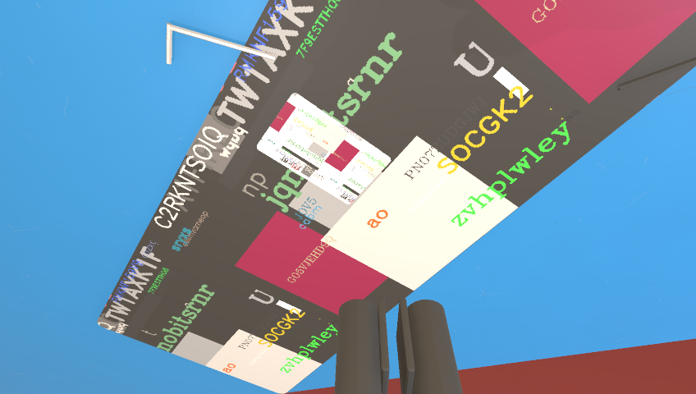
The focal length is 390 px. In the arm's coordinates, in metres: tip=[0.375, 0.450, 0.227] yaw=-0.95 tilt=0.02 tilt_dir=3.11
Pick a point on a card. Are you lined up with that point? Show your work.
Card: pixel (322, 149)
Going straight down, the gripper lands at: (376, 97)
Error right in the picture ≈ -0.039 m
Error up in the picture ≈ -0.040 m
Picture right, in the arm's axes = (cos(yaw), sin(yaw)) = (cos(-0.95), sin(-0.95)) = (0.582, -0.813)
Picture up, in the arm's axes = (-sin(yaw), cos(yaw)) = (0.813, 0.582)
Move = error right × picture right + error up × picture up = -0.039 × (0.582, -0.813) + (-0.040) × (0.813, 0.582) = (-0.055, 0.008) m
New position = tip + move = (0.375, 0.450) + (-0.055, 0.008) = (0.320, 0.458) m
Length of the move = √((-0.055)² + 0.008²) = 0.056 m
Lined up (within 0.02 m)? 0.056 ≥ 0.02, so no
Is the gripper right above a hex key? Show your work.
Hex key: pixel (209, 38)
Going straight down, the gripper lands at: (376, 97)
Error right in the picture ≈ -0.104 m
Error up in the picture ≈ 0.039 m
Picture right, in the arm's axes = (cos(yaw), sin(yaw)) = (cos(-0.95), sin(-0.95)) = (0.582, -0.813)
Picture up, in the arm's axes = (-sin(yaw), cos(yaw)) = (0.813, 0.582)
Move = error right × picture right + error up × picture up = -0.104 × (0.582, -0.813) + 0.039 × (0.813, 0.582) = (-0.029, 0.107) m
New position = tip + move = (0.375, 0.450) + (-0.029, 0.107) = (0.346, 0.557) m
Length of the move = √((-0.029)² + 0.107²) = 0.111 m
Lined up (within 0.02 m)? 0.111 ≥ 0.02, so no
